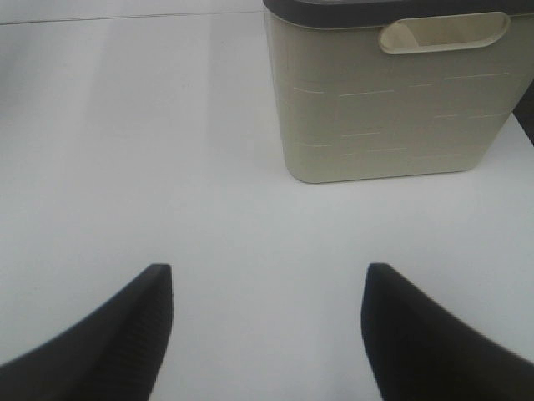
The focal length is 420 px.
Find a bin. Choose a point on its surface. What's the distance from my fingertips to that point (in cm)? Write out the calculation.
Where the fingertips would meet: pixel (267, 294), depth ≈ 12.0 cm
Bin: pixel (393, 116), depth ≈ 36.0 cm
Forward = object depth - fingertip depth = 36.0 - 12.0 = 24.0 cm
Right of the fingertips ≈ 10.8 cm
Down from the fingertips ≈ -9.1 cm
Total distance = √(forward² + right² + down²) = √(24.0² + 10.8² + (-9.1)²) = 27.8 cm
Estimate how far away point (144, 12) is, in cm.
67.3
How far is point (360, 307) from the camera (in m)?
0.363
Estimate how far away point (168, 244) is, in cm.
40.8
